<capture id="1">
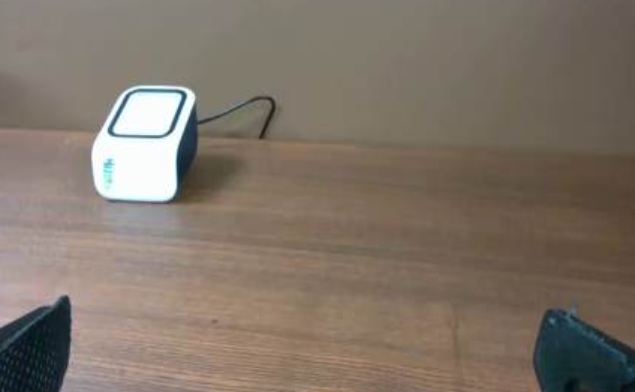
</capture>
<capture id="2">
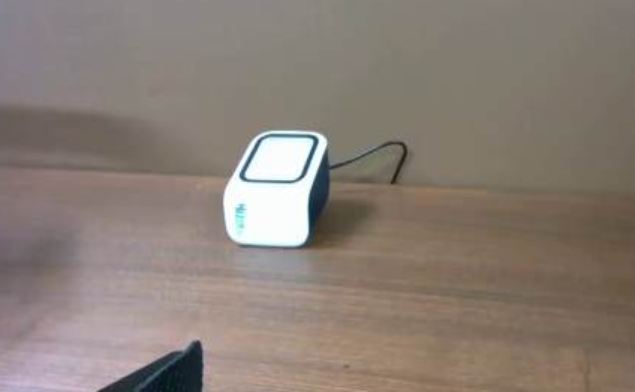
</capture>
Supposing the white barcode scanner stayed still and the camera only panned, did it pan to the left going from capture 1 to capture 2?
Yes.

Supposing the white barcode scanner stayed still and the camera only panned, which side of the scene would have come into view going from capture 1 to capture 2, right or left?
Left.

